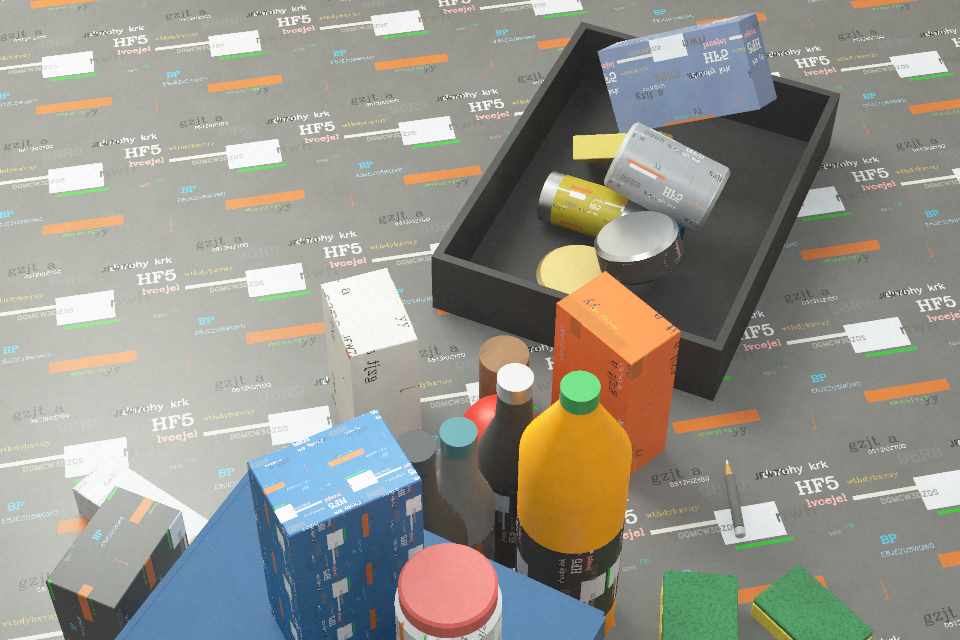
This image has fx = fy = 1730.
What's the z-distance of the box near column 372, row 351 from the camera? 5.0 feet
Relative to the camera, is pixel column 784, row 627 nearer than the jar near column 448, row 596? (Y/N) N
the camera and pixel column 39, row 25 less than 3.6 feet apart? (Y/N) N
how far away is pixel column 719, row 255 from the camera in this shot 5.9 feet
